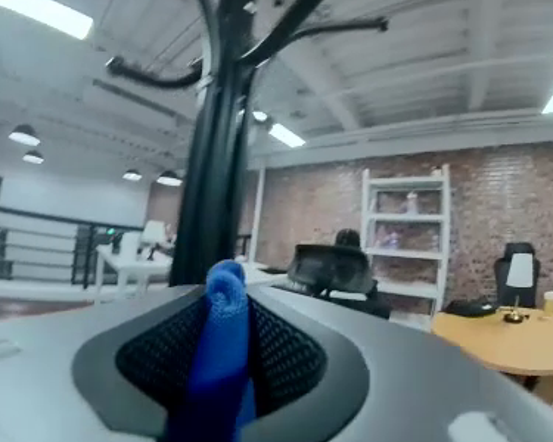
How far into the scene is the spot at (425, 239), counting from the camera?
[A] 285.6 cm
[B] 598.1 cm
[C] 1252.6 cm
A
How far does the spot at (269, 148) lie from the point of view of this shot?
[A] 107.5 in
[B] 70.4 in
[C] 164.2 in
C
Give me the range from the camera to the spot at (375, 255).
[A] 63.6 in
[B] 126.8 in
B
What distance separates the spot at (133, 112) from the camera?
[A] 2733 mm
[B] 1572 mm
A
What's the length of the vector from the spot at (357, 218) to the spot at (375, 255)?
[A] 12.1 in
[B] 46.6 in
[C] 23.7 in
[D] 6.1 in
C
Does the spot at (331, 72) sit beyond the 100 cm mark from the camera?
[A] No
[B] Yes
B
